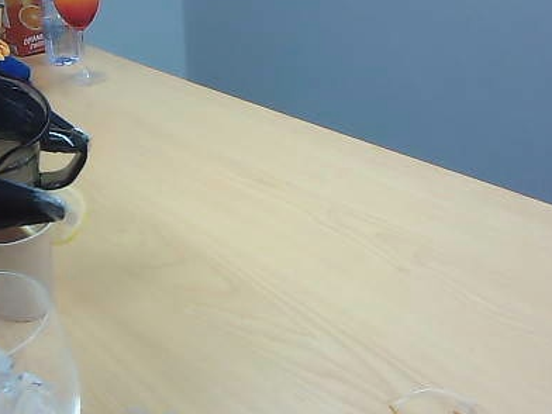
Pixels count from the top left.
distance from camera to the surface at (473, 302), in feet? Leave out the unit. 2.0
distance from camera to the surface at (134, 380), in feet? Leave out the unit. 1.6
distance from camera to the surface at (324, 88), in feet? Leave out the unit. 6.7
